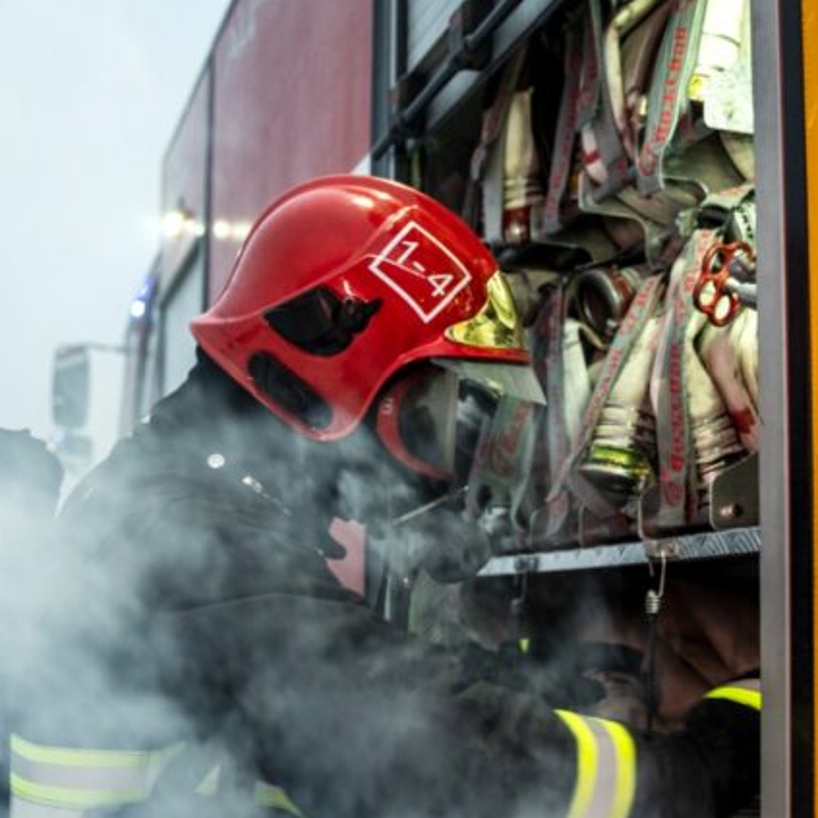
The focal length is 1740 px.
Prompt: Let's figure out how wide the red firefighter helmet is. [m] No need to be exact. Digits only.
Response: 0.3

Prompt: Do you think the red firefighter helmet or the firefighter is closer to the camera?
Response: firefighter

